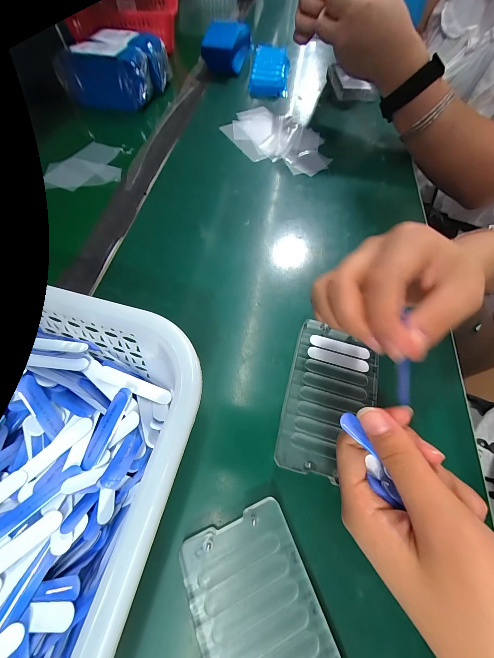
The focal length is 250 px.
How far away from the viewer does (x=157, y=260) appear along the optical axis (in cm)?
27.2

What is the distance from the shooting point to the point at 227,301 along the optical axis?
0.253 m

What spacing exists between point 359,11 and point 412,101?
11.6 cm

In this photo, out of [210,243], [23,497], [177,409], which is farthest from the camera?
[210,243]

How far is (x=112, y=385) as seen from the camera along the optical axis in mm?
171

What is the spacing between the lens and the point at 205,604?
145 millimetres

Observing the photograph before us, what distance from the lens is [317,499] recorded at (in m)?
0.180

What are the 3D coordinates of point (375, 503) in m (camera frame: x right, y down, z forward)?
(0.064, 0.087, 0.127)

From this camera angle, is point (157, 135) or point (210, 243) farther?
point (157, 135)

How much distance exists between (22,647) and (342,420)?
193 millimetres

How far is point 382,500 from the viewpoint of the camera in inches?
5.08

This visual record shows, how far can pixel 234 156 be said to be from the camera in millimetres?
363

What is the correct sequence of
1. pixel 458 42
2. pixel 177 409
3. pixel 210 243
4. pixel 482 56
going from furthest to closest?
pixel 458 42, pixel 482 56, pixel 210 243, pixel 177 409

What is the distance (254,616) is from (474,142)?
52.3 cm

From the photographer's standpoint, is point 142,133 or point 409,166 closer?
point 409,166

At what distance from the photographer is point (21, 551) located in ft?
0.446

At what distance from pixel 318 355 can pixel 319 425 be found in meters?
0.057

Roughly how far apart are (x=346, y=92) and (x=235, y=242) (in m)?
0.398

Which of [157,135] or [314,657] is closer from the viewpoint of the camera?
[314,657]

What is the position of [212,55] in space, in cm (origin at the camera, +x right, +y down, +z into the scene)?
(-6.2, -48.6, 45.1)

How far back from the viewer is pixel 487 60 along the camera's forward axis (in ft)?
1.170

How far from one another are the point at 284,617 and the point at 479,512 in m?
0.121

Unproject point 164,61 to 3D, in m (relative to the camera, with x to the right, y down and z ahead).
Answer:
(-0.140, -0.452, 0.427)
